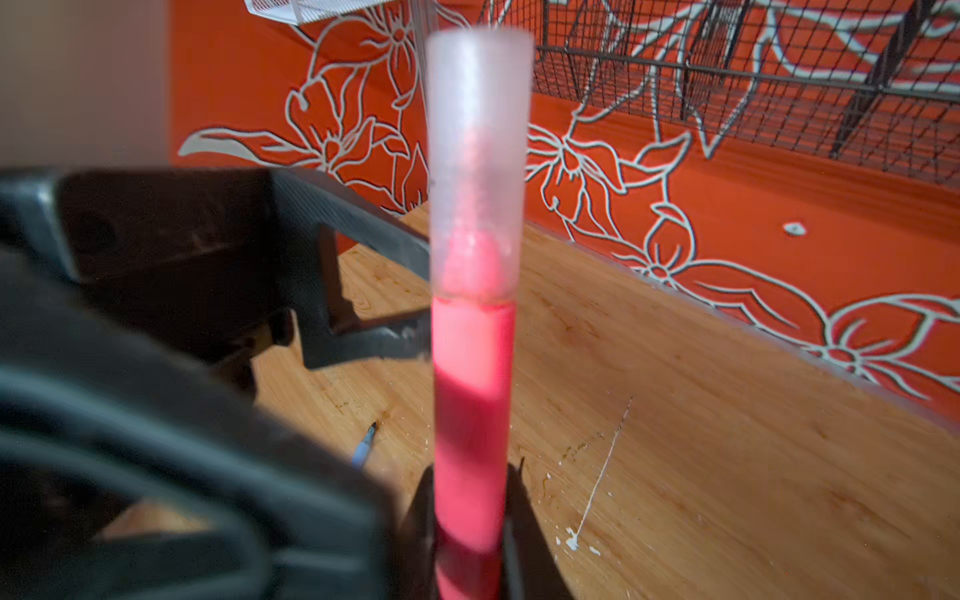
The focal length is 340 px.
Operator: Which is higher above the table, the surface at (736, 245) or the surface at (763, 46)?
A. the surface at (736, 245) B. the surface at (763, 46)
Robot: B
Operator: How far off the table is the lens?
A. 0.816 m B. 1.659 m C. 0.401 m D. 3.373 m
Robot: C
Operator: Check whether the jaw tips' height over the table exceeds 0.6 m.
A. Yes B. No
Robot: B
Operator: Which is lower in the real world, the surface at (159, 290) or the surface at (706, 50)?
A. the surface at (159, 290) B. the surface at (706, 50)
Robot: B
